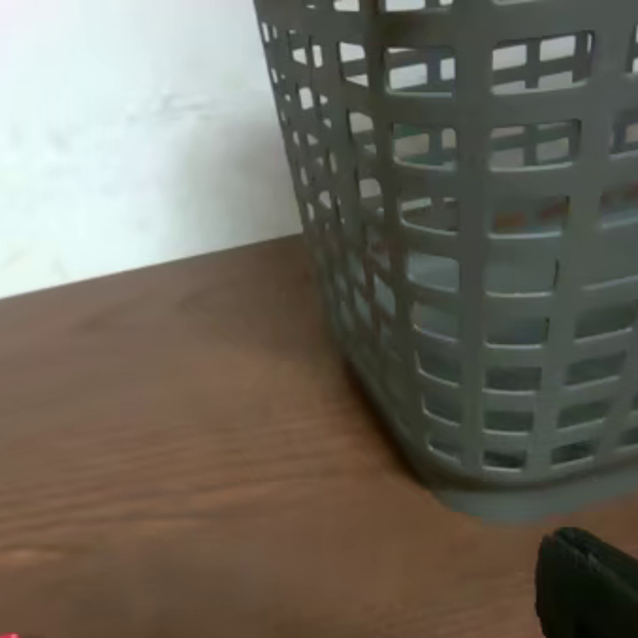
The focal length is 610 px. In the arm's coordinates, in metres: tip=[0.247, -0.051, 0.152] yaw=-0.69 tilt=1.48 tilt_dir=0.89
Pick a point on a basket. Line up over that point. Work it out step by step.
Basket: pixel (586, 307)
Where the gripper would land: below the picture
Offset right in the picture ≈ 0.115 m
Offset up in the picture ≈ 0.120 m
Picture right, in the arm's axes = (cos(yaw), sin(yaw)) = (cos(-0.69), sin(-0.69)) = (0.771, -0.637)
Picture up, in the arm's axes = (-sin(yaw), cos(yaw)) = (0.637, 0.771)
Move = offset right × picture right + offset up × picture up = 0.115 × (0.771, -0.637) + 0.120 × (0.637, 0.771) = (0.165, 0.019) m
Goal = tip + move = (0.247, -0.051) + (0.165, 0.019) = (0.412, -0.032) m
Length of the move = √(0.165² + 0.019²) = 0.166 m
Lined up before moving (within 0.02 m)? 0.166 ≥ 0.02, so no
